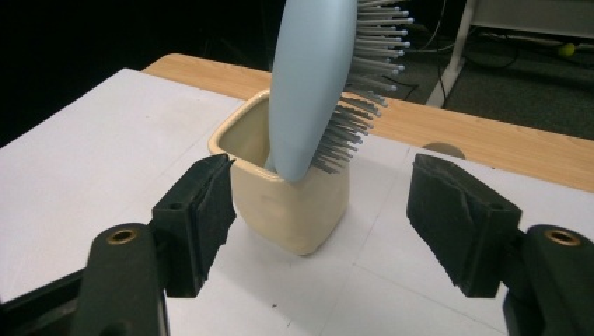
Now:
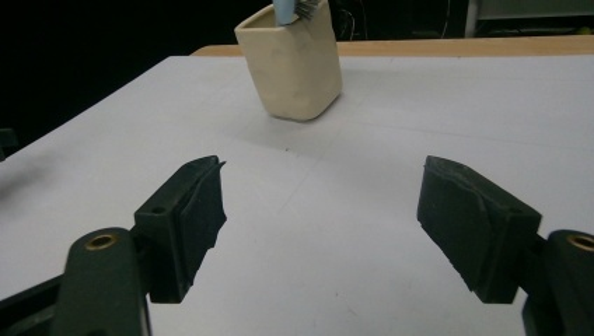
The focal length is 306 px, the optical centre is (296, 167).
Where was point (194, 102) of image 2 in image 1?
[151, 168]
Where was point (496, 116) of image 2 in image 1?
hidden
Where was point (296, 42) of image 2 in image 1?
[300, 194]
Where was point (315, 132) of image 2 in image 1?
[312, 277]
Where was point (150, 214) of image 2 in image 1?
on the gripper
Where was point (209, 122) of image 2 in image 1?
hidden
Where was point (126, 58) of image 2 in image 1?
[74, 32]
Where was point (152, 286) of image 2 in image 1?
on the gripper
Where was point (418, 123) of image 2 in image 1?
[448, 294]
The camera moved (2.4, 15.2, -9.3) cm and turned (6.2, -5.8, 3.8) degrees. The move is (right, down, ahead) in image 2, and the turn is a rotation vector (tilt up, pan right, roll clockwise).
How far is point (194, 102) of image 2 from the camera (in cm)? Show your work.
In image 1: (151, 168)
Lens distortion: small
Corrected for the turn = (151, 168) rotated by (-6.2, 5.8, -3.8) degrees = (188, 209)
Shift in y = 209 − 102 = 107 px
Pixels from centre = 209 − 167 = 42 px
Depth = (focal length × move down − pixels from centre × move ahead) / shift = (306 × 15.2 − 42 × (-9.3)) / 107 = (4651.2 − (-390.6)) / 107 = 5041.8 / 107 = 47.1 cm
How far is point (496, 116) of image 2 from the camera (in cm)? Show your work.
In image 1: hidden, so can't triangulate
Depth ≈ 27.3 cm
